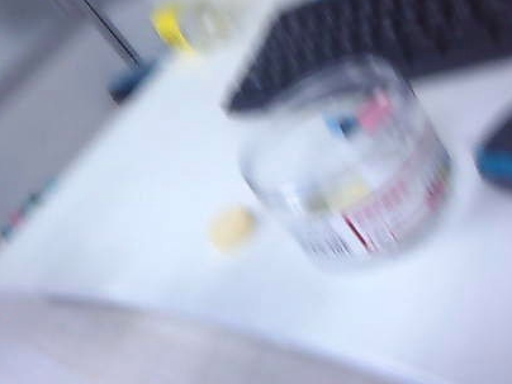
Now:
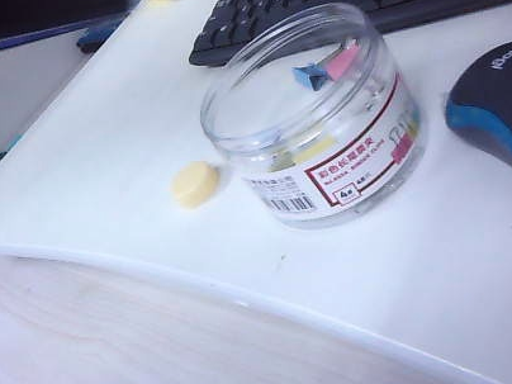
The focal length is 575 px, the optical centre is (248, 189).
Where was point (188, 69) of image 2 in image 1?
[223, 118]
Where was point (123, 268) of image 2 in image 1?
[161, 308]
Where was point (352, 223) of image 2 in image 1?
[387, 266]
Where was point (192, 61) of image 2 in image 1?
[225, 111]
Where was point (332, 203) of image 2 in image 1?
[367, 246]
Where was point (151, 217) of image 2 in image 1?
[188, 259]
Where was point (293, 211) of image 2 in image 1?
[329, 253]
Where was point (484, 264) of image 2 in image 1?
out of view
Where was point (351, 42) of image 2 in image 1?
[381, 93]
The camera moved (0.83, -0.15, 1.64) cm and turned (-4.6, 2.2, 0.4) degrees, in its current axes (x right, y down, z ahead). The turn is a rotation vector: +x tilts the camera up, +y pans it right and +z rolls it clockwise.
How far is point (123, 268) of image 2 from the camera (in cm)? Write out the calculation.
In image 1: (161, 308)
Lens distortion: small
With the camera's turn undone = (161, 308) rotated by (4.6, -2.2, -0.4) degrees = (140, 262)
Shift in x = 140 - 123 = 17 px
Pixels from centre = 140 - 248 = -108 px
Depth = (focal length · move right - pixels from centre · move ahead) / shift = (575 · 0.83 - (-108) · 1.64) / 17 = (477.25 - (-177.12)) / 17 = 654.37 / 17 = 38.5 cm
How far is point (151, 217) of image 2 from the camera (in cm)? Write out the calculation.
In image 1: (188, 259)
Lens distortion: small
With the camera's turn undone = (188, 259) rotated by (4.6, -2.2, -0.4) degrees = (166, 213)
Shift in x = 166 - 151 = 15 px
Pixels from centre = 166 - 248 = -82 px
Depth = (focal length · move right - pixels from centre · move ahead) / shift = (575 · 0.83 - (-82) · 1.64) / 15 = (477.25 - (-134.48)) / 15 = 611.73 / 15 = 40.8 cm
